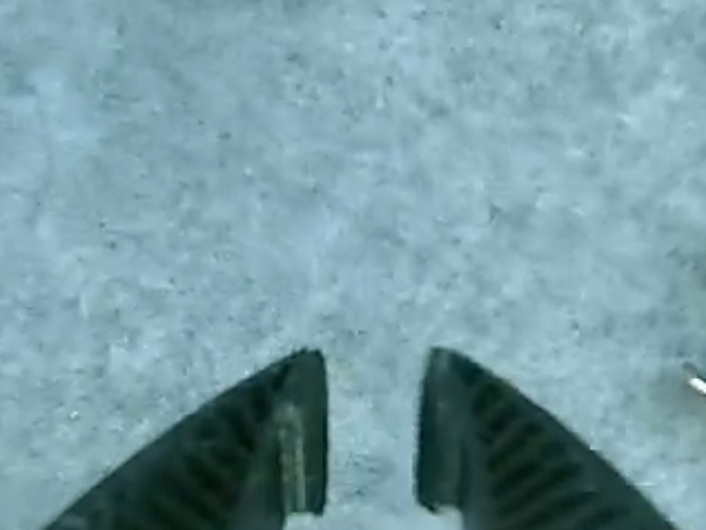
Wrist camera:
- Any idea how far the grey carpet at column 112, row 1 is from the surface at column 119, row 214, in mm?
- Approx. 37 mm
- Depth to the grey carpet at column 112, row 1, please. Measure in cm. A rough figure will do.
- Approx. 16 cm
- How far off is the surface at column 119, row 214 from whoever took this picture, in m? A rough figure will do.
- Approx. 0.18 m
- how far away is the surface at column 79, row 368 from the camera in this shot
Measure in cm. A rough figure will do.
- Approx. 19 cm
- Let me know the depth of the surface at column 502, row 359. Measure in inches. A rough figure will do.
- Approx. 7 in
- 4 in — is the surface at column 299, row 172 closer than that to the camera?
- No
